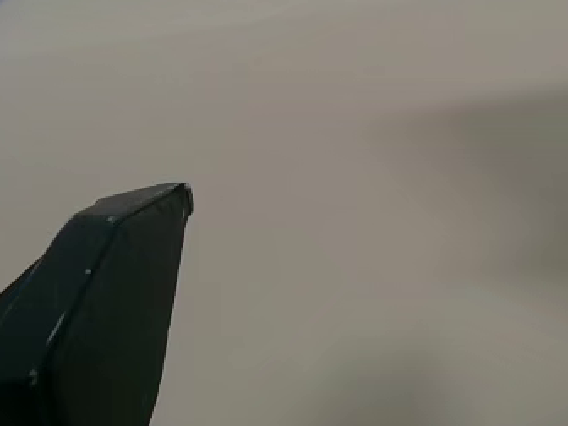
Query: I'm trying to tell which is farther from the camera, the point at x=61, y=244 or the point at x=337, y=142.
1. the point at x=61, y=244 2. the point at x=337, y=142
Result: 2
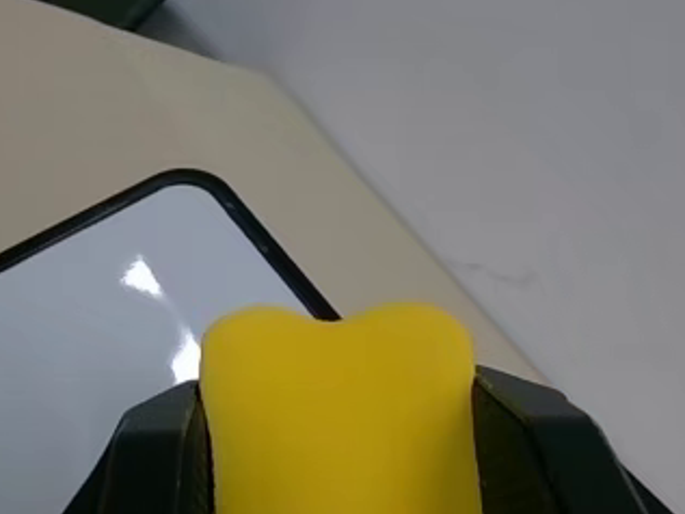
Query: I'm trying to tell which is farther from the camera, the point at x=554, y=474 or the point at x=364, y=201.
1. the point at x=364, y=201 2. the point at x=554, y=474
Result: 1
